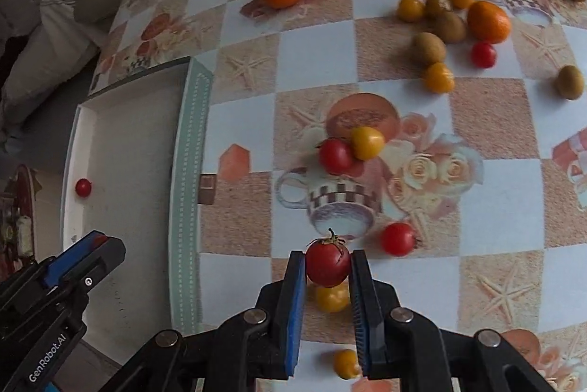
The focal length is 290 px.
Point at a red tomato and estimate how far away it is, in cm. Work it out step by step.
Position in the image: (328, 258)
Edge pixels: (314, 241), (342, 282)
Span in the image = √((342 − 314)² + (282 − 241)²) = 50 px
True span ≈ 2.0 cm
Distance = focal length × true span ÷ span in the image = 290 × 2.0 ÷ 50 = 11.6 cm
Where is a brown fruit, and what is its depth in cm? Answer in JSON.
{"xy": [449, 27], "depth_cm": 17.6}
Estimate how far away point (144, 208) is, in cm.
23.8
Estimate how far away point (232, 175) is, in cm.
22.3
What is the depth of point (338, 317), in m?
0.188
